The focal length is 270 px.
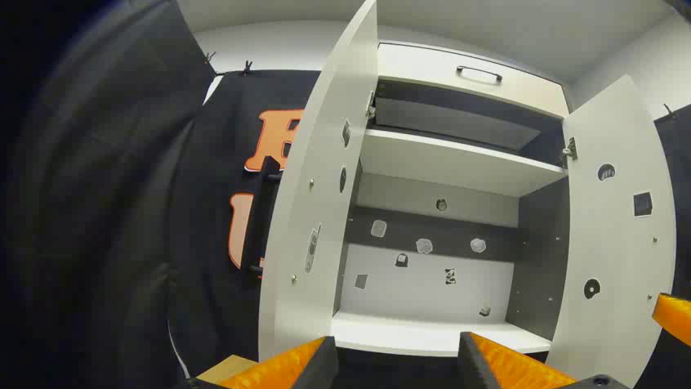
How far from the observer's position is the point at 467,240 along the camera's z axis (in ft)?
2.008

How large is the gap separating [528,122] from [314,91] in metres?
0.559

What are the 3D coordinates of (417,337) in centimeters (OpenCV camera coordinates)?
(13.2, 32.0, 43.0)

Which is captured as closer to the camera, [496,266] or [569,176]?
[569,176]

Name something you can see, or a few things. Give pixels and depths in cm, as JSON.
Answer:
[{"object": "dark handle", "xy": [479, 73], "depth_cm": 50.9}, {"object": "shoe cabinet", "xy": [439, 248], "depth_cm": 62.0}]

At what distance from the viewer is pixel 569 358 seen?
0.240m

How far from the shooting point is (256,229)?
22.7cm

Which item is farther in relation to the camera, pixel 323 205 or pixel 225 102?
pixel 225 102

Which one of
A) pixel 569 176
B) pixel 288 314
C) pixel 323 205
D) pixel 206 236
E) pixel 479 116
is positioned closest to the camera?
pixel 288 314

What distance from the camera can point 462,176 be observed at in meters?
0.571

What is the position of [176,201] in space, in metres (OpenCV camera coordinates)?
(-0.670, 0.009, 0.869)

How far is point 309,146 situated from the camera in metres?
0.213

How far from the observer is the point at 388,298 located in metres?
0.618

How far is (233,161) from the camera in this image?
917 millimetres

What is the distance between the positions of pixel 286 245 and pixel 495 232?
60.8 cm

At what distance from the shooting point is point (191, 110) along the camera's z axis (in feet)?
3.184

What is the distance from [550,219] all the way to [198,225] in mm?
1087

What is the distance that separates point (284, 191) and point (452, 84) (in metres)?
0.495
